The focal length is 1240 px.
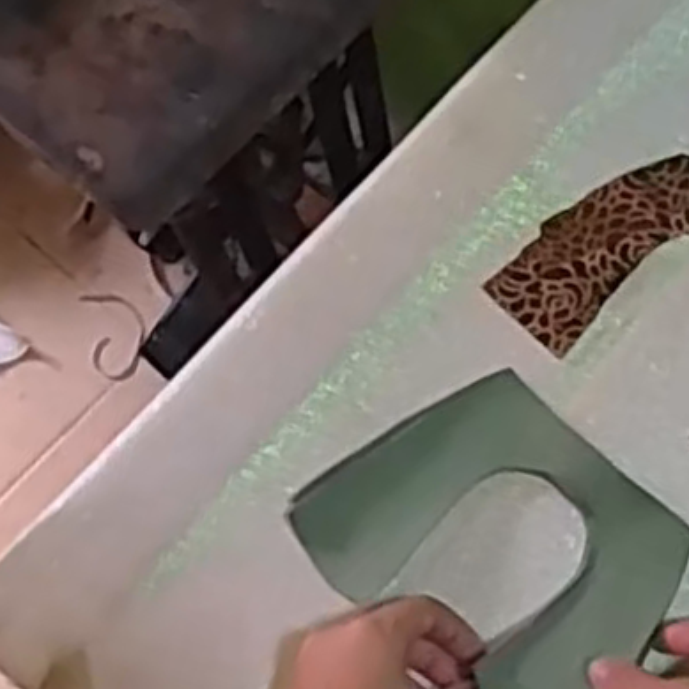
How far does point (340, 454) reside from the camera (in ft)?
1.895

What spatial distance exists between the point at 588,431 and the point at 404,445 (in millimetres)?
86

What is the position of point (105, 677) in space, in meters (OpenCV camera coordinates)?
(-0.104, 0.146, 0.561)

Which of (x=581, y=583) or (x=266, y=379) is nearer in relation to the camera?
(x=581, y=583)

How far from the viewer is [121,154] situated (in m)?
0.665

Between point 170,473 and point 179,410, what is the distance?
30 millimetres

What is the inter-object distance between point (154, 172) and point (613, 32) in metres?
0.251

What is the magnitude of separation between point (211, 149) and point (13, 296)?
911mm

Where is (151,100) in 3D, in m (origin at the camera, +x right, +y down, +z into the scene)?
(-0.103, -0.132, 0.674)

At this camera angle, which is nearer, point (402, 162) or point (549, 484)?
point (549, 484)

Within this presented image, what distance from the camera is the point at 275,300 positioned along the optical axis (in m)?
0.605

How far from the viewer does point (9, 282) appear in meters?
1.523

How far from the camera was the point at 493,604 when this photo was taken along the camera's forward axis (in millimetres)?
545

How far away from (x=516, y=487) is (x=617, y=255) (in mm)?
125

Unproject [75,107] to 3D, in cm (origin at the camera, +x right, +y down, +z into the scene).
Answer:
(-14.4, -12.8, 67.8)

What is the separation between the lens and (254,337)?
0.599 metres

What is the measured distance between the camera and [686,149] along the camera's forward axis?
24.03 inches

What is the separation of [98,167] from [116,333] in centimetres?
80.4

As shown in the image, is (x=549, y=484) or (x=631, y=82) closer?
(x=549, y=484)

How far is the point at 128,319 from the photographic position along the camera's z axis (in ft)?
4.778

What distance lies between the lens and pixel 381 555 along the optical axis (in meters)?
0.559
